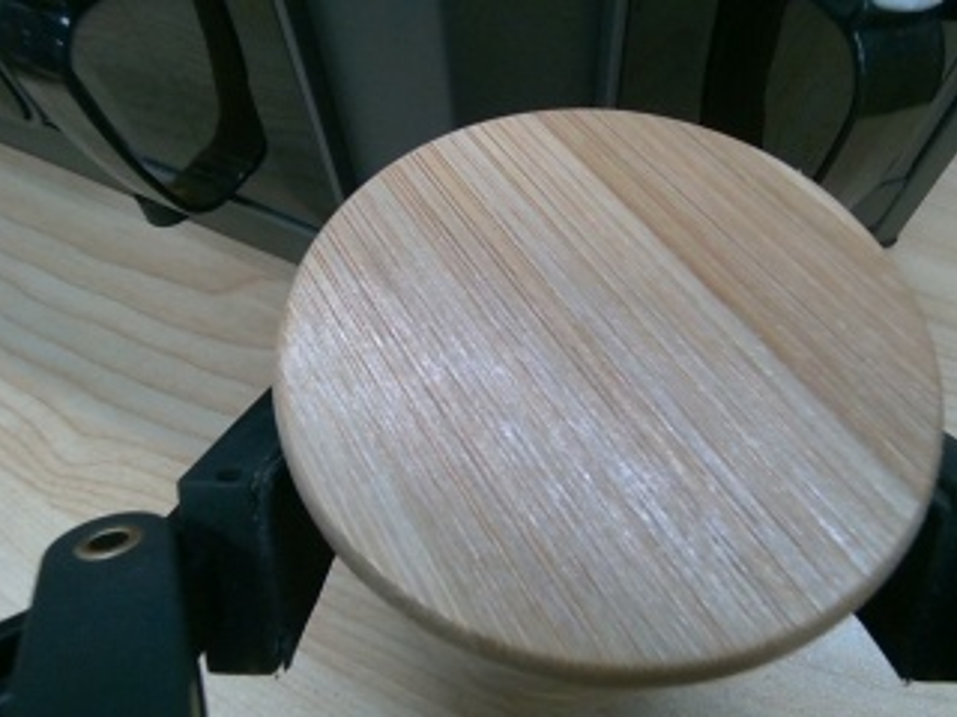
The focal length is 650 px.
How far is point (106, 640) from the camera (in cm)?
5.3
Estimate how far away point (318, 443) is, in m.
0.064
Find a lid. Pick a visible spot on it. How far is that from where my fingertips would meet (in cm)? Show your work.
Where the fingertips would meet: at (562, 397), depth ≈ 11.2 cm
Lid: at (611, 389), depth ≈ 6.6 cm
Forward = object depth - fingertip depth = 6.6 - 11.2 = -4.6 cm
Right of the fingertips ≈ 0.1 cm
Down from the fingertips ≈ -0.3 cm
Distance = √(forward² + right² + down²) = √((-4.6)² + 0.1² + (-0.3)²) = 4.6 cm
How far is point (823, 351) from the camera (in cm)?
6.8
